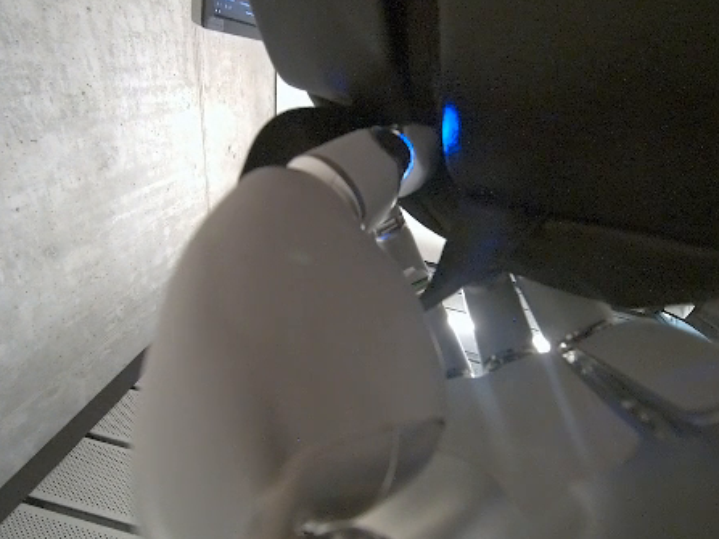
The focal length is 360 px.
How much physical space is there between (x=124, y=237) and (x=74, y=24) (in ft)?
1.85

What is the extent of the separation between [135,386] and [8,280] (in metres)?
0.54

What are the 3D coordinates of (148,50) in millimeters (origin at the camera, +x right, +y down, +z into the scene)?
(-690, -659, 1258)

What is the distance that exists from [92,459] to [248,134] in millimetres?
1513

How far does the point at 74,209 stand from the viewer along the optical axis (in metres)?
1.10

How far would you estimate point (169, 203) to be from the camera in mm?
1487

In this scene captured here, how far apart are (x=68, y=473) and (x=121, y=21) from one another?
4.052 feet

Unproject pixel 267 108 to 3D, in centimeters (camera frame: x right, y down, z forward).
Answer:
(-53.0, -86.2, 217.9)

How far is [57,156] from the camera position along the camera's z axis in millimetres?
1022

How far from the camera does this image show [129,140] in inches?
49.10

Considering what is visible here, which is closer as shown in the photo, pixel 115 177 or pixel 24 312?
pixel 24 312

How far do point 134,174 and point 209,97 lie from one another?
52.6 cm

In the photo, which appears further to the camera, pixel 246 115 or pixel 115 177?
pixel 246 115

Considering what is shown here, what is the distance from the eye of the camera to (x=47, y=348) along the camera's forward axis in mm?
1087

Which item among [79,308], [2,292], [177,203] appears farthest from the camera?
[177,203]

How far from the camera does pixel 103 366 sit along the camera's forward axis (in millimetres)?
1308

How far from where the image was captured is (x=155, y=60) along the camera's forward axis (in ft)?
4.25

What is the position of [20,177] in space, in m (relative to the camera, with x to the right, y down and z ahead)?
(-0.833, -0.204, 0.943)

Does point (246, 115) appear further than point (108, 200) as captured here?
Yes

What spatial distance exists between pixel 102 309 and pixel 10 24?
74.0 centimetres

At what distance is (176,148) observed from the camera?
1.47 meters

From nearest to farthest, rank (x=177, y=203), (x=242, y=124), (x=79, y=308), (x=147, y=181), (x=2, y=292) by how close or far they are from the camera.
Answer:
(x=2, y=292)
(x=79, y=308)
(x=147, y=181)
(x=177, y=203)
(x=242, y=124)

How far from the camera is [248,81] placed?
1905mm
